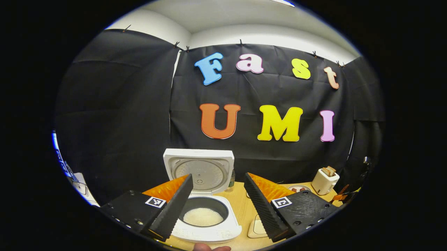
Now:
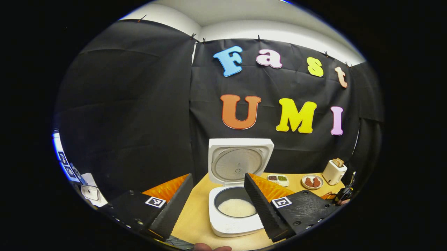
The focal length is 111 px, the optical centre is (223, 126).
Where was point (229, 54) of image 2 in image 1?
[210, 62]
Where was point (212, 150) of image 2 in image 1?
[167, 159]
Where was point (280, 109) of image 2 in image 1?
[261, 117]
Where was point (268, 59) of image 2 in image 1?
[249, 64]
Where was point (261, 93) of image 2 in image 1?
[241, 100]
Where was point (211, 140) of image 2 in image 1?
[168, 150]
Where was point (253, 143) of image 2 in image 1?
[209, 155]
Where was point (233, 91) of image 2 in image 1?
[212, 99]
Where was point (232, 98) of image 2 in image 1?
[211, 107]
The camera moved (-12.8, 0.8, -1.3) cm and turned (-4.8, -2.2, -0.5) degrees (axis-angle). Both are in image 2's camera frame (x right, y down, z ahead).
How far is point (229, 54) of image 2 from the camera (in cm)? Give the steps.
Match in image 1: (210, 62)
Lens distortion: too large to triangulate
Depth ≈ 77.2 cm
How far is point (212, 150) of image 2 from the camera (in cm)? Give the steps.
Match in image 1: (167, 159)
Lens distortion: too large to triangulate
Depth ≈ 32.5 cm
